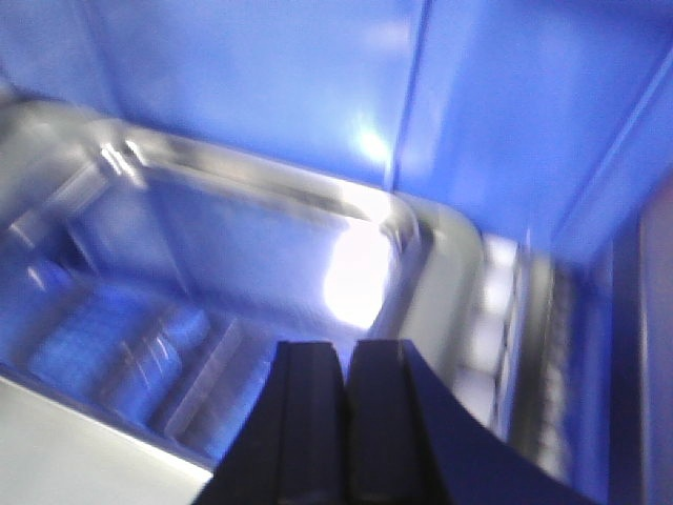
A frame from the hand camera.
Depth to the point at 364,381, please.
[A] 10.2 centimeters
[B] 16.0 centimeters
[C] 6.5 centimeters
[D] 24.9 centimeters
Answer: [A]
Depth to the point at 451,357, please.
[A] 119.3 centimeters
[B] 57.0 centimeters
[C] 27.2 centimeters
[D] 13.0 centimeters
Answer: [C]
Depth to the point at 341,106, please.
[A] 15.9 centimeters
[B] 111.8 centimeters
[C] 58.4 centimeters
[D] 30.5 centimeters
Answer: [D]
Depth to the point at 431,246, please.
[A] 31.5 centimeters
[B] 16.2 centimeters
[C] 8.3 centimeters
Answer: [A]
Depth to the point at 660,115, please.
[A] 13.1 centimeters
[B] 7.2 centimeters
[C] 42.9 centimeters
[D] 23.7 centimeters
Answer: [D]
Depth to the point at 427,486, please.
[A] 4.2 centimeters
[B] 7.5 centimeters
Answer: [B]
